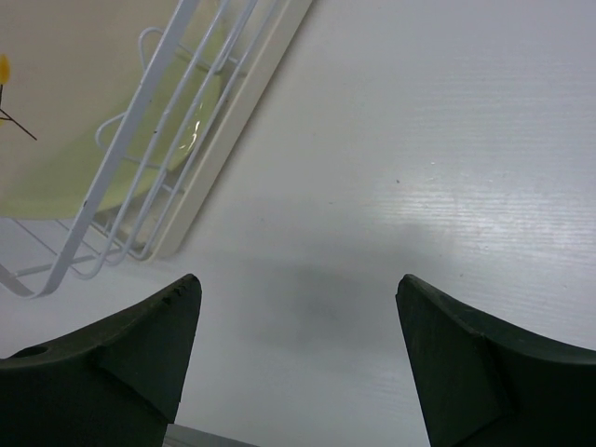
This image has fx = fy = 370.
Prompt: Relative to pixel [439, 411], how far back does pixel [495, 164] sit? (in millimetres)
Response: 158

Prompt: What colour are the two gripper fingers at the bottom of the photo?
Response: Black

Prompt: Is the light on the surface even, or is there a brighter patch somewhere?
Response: It is uneven, with a brighter patch of glare toward the right side.

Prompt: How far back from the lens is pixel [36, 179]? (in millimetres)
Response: 227

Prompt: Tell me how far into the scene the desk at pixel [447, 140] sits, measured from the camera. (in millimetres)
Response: 271

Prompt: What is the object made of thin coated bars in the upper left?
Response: It is a wire rack, like one used for holding dishes.

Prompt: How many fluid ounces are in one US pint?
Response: 16 fluid ounces

